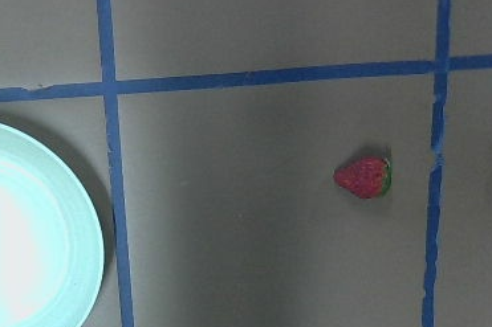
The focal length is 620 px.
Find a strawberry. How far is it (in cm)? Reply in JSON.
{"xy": [365, 178], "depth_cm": 43.6}
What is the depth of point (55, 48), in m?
0.44
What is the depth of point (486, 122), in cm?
45.2
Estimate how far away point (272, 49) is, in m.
0.44
